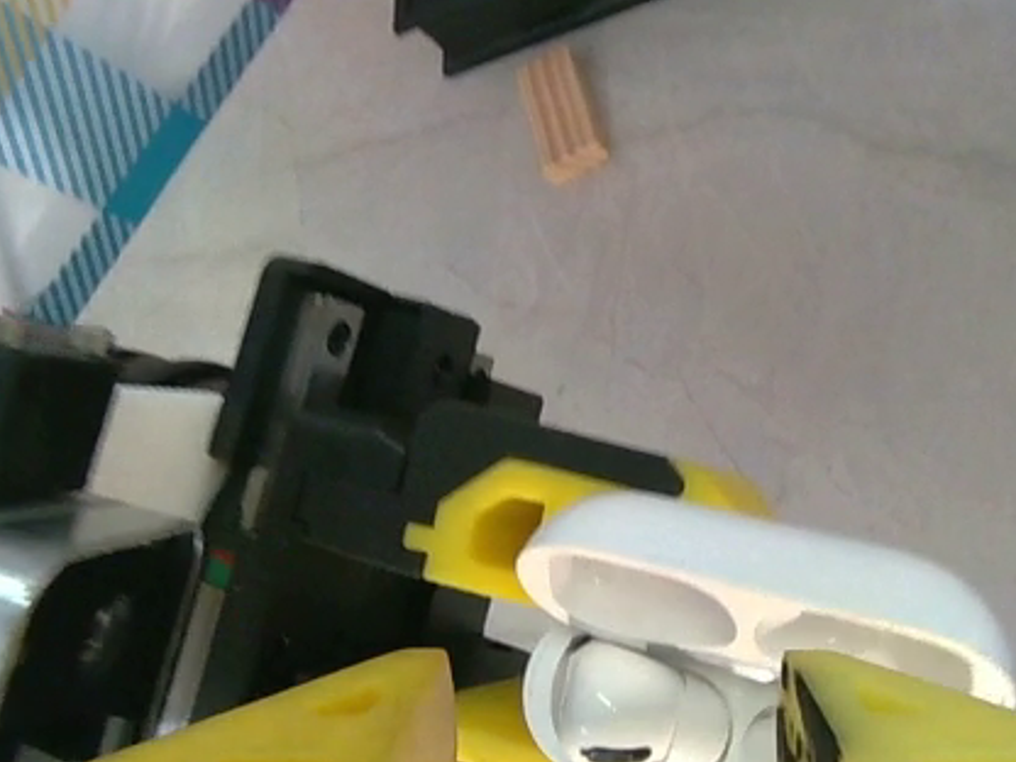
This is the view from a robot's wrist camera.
Wider than 2 inches? I mean the small wooden block.
[A] No [B] Yes
A
What is the depth value of the earbud?
[A] 4.8 inches [B] 3.0 inches
A
Figure out whether the small wooden block or the case is nearer the camera.
[A] the small wooden block [B] the case
B
